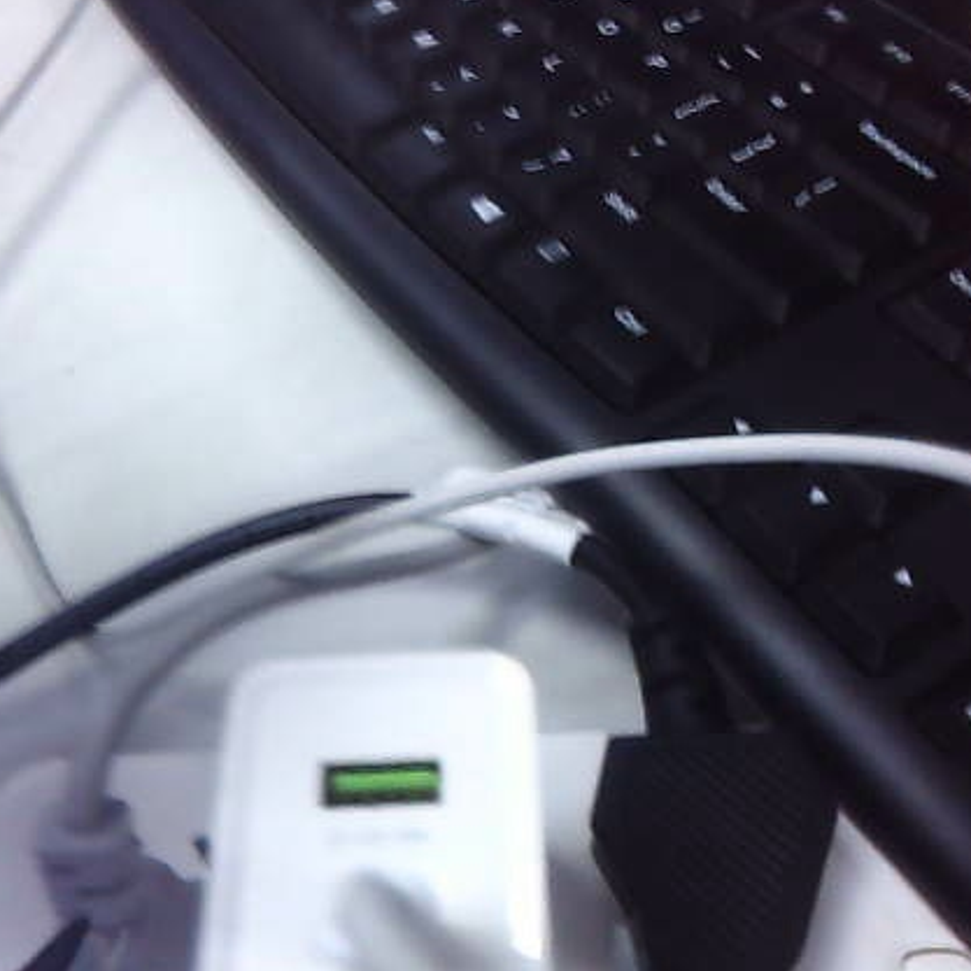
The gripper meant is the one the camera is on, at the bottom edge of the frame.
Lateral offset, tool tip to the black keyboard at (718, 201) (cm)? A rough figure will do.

6 centimetres to the right

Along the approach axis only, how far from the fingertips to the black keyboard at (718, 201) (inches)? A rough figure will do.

6 inches

